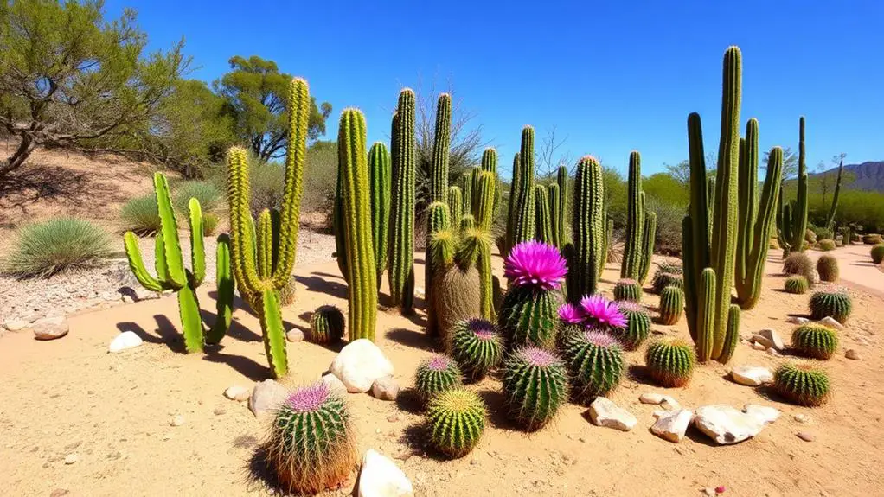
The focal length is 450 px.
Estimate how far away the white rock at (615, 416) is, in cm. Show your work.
Opposite edges: (590, 403), (633, 429)
Real size ≈ 40.7 cm
Size in pixels = √((633 - 590)² + (429 - 403)²) = 50 px
Depth = focal length × real size / size in pixels = 450 × 40.7 / 50 = 366.3 cm
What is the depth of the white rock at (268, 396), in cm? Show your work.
Opposite edges: (280, 383), (253, 414)
Real size ≈ 33.5 cm
Size in pixels = √((280 - 253)² + (414 - 383)²) = 41 px
Depth = focal length × real size / size in pixels = 450 × 33.5 / 41 = 367.7 cm
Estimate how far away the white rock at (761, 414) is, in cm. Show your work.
Opposite edges: (747, 404), (776, 420)
Real size ≈ 28.8 cm
Size in pixels = √((776 - 747)² + (420 - 404)²) = 33 px
Depth = focal length × real size / size in pixels = 450 × 28.8 / 33 = 392.7 cm
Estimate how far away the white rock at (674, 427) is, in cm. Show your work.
Opposite edges: (650, 425), (689, 425)
Real size ≈ 30.8 cm
Size in pixels = 689 - 650 = 39 px
Depth = focal length × real size / size in pixels = 450 × 30.8 / 39 = 355.4 cm
